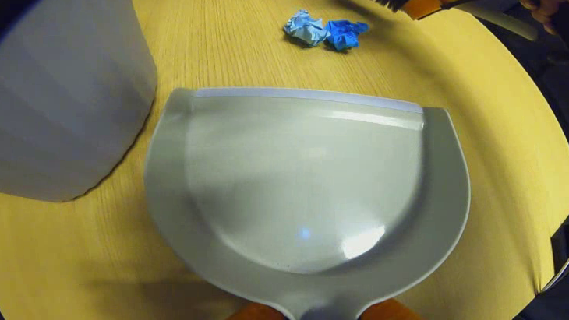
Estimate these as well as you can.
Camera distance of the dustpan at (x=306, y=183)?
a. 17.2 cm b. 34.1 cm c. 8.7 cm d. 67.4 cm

a. 17.2 cm

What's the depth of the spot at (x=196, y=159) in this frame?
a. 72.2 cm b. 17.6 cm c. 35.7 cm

b. 17.6 cm

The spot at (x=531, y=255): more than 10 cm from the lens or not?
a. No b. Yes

b. Yes

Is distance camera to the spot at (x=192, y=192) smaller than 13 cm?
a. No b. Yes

a. No

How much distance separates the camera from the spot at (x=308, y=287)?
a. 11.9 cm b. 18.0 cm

a. 11.9 cm

